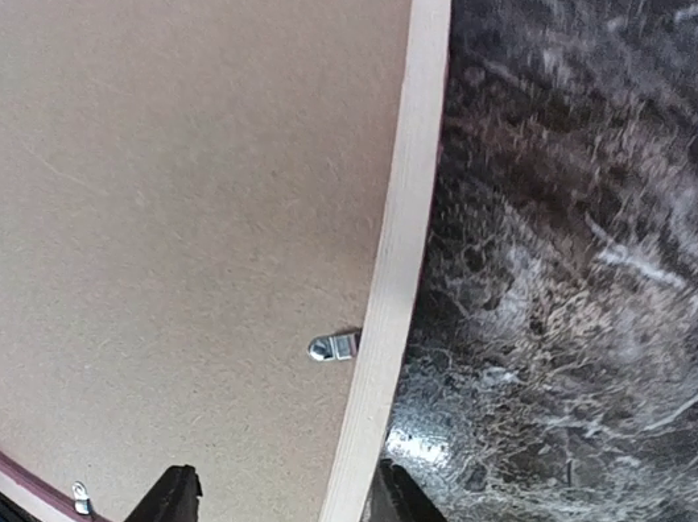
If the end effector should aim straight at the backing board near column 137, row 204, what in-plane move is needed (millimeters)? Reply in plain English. 65 millimetres left and 26 millimetres up.
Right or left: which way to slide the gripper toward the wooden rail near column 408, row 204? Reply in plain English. Right, that's it.
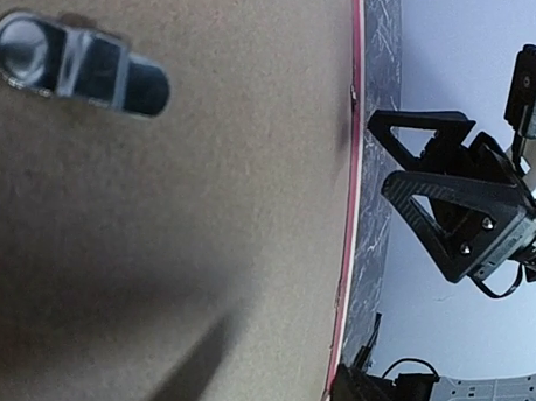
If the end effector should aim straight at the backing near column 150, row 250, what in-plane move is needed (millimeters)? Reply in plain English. 22 millimetres left and 26 millimetres up.
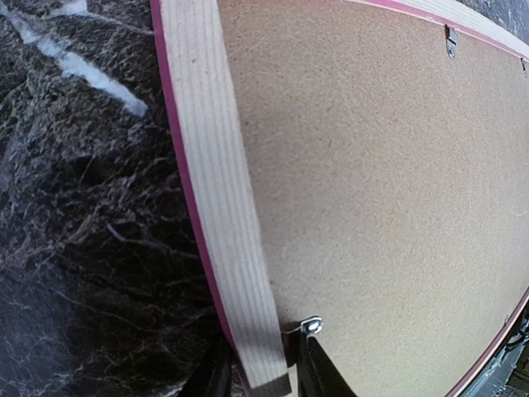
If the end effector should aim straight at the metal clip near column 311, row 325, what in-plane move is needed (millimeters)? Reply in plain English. 18 millimetres right and 2 millimetres up.
